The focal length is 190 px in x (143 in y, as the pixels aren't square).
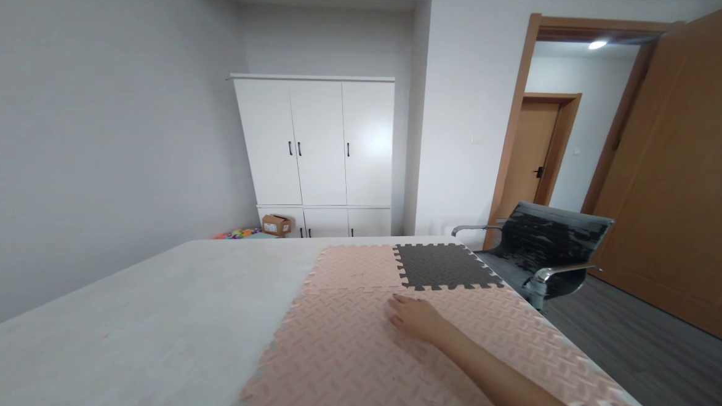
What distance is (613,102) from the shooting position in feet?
8.28

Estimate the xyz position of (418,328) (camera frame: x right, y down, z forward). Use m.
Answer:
(0.097, 0.273, 0.320)

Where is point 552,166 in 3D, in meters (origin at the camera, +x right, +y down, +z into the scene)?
(3.224, -0.808, 2.807)

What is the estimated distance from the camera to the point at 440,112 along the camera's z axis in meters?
1.16

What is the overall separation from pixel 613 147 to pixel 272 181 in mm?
2833

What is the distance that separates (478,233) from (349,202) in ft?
3.84

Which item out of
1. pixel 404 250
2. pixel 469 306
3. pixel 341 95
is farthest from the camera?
pixel 341 95

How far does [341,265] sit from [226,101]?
1.53 metres

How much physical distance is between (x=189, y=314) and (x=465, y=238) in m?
1.67

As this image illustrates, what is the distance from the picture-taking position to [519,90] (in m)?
1.08

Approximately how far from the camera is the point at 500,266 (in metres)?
1.13

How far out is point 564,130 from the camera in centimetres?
244.5

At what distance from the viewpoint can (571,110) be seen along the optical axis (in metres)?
2.25

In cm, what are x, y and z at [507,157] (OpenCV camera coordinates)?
(110.2, -44.8, 129.7)

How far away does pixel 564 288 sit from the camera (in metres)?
0.88

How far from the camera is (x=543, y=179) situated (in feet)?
9.71

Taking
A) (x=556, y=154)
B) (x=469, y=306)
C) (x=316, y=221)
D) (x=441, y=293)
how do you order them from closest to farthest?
(x=469, y=306) < (x=441, y=293) < (x=316, y=221) < (x=556, y=154)

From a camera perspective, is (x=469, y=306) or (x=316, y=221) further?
(x=316, y=221)

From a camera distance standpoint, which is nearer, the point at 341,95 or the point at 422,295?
the point at 422,295

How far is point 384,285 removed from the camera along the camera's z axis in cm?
57.2

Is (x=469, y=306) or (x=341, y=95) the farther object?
(x=341, y=95)

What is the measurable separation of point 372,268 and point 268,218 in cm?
127.5

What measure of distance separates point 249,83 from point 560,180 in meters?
4.47
